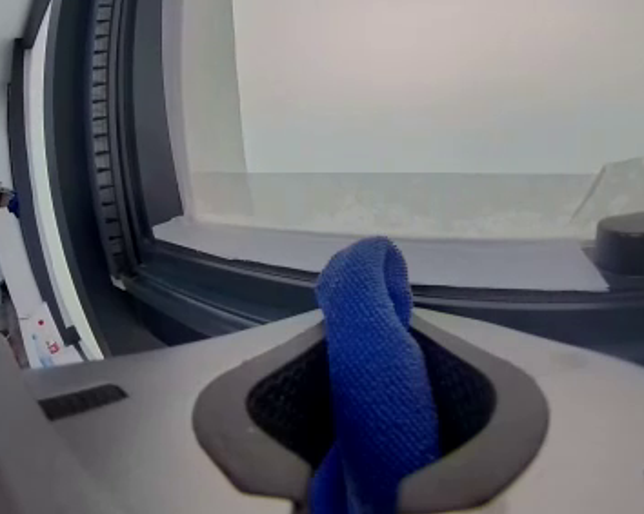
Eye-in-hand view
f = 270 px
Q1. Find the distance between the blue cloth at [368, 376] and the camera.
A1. About 2.9 in

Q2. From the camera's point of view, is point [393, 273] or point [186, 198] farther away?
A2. Point [186, 198]

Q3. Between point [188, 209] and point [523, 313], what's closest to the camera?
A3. Point [523, 313]

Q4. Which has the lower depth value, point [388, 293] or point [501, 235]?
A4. Point [388, 293]

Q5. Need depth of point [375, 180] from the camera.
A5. About 6.4 in

